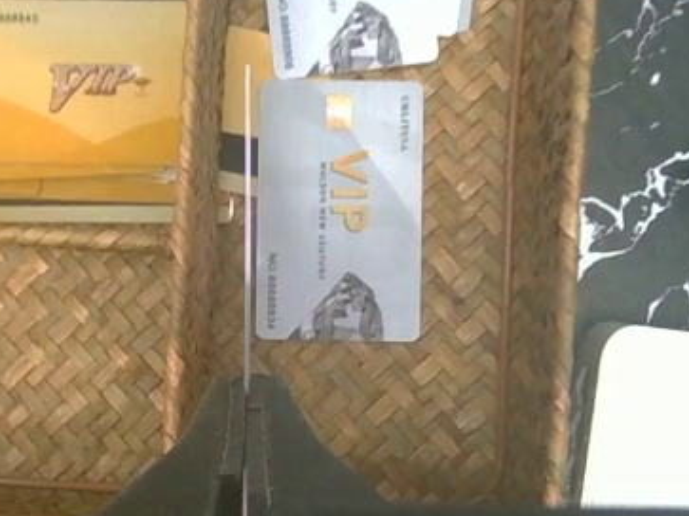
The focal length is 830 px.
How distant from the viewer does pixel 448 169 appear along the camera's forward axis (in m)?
0.28

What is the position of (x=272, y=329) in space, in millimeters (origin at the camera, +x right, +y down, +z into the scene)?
(-24, 23, 269)

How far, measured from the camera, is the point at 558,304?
21.9cm

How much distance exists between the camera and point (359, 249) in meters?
0.27

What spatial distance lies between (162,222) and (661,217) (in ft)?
0.54

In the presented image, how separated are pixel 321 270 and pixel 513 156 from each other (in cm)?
7.1

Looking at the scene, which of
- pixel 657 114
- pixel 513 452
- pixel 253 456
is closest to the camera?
pixel 253 456

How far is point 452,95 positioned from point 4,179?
0.15m

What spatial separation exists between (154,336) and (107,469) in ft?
0.16

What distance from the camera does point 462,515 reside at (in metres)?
0.04

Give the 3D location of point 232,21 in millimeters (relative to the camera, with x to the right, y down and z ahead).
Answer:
(-37, -78, 271)

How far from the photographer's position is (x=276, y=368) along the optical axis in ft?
0.89

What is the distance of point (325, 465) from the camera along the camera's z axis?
0.318 ft

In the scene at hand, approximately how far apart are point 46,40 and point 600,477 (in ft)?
0.74

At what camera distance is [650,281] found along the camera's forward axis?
28.3 centimetres

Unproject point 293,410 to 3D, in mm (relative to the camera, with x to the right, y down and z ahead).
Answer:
(-8, 22, 118)

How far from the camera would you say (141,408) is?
271 millimetres

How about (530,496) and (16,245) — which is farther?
(16,245)

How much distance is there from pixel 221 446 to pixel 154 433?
0.18 metres

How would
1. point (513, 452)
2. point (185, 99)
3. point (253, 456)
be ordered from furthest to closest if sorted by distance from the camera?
point (513, 452) > point (185, 99) > point (253, 456)

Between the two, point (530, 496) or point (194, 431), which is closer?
point (194, 431)

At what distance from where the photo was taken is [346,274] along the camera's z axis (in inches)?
10.68

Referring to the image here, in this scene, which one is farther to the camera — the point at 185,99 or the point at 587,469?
the point at 587,469
